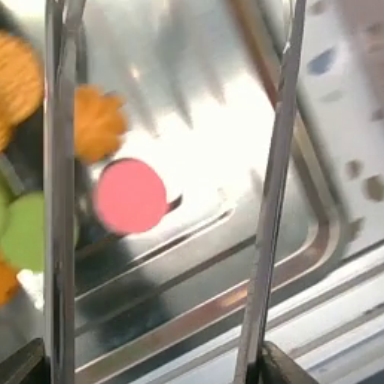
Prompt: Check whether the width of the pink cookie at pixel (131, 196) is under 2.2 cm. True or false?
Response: False

